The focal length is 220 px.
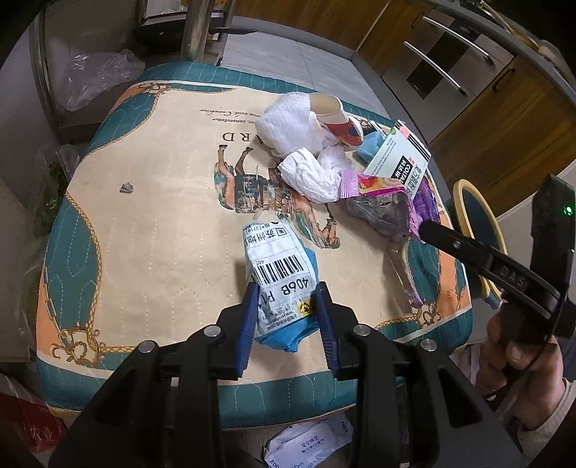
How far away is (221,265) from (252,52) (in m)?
1.122

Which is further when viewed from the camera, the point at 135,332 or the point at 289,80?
the point at 289,80

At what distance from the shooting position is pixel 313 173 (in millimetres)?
193

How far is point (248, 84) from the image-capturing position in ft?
0.836

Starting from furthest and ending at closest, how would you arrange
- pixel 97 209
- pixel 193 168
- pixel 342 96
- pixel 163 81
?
pixel 342 96, pixel 163 81, pixel 193 168, pixel 97 209

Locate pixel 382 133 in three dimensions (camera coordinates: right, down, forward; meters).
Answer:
(0.138, -0.147, 0.269)

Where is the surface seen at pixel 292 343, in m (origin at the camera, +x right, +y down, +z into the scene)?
(0.004, 0.056, 0.106)

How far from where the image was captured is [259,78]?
270 mm

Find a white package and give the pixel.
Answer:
[306,446]

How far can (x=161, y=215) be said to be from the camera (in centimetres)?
15.2

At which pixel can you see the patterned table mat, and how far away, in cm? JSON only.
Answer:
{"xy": [162, 216], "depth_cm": 15.1}

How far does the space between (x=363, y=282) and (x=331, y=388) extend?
0.097 m

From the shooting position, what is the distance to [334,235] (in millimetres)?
200

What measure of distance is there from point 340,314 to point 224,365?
2.00 inches

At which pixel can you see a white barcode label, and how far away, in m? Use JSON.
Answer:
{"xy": [279, 274], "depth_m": 0.120}

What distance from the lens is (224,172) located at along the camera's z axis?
187 mm

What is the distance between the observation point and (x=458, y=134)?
55.7 cm

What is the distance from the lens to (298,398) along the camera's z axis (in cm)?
12.7

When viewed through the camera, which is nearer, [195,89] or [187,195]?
[187,195]

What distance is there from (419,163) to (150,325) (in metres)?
0.330
